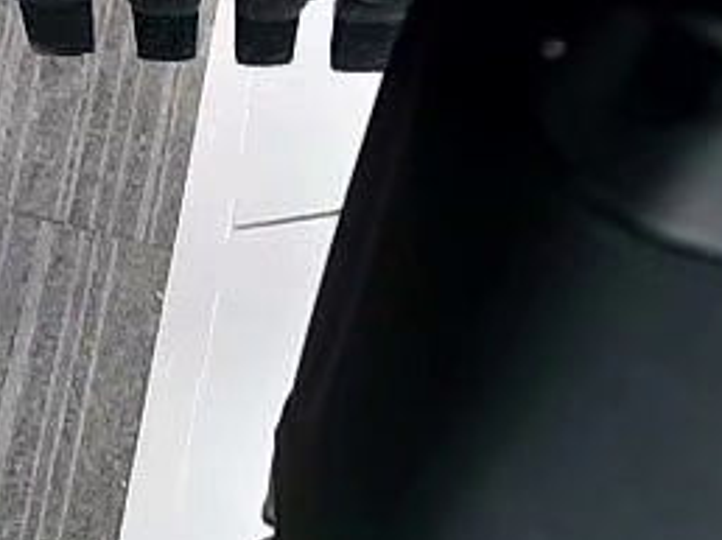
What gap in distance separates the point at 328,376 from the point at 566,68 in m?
0.025

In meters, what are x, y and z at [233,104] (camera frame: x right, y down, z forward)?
(-0.094, -0.123, 0.608)

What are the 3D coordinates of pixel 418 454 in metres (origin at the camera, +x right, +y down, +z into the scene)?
(0.003, 0.011, 0.052)

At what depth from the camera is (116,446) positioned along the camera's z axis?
0.620 metres

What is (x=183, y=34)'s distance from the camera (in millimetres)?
147

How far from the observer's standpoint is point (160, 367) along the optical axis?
624 millimetres

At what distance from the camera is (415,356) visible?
0.051m

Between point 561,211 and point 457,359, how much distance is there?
0.010 metres

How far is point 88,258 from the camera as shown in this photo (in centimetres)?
60.7

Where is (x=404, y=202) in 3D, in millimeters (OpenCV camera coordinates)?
(2, -4, 51)

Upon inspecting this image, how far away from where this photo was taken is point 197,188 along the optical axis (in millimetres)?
633

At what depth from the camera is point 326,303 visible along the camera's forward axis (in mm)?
59

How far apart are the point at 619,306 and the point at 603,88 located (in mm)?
11

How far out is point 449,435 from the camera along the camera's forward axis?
0.050 metres

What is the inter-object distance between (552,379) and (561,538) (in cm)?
1.1

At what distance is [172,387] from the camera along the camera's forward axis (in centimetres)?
59.9
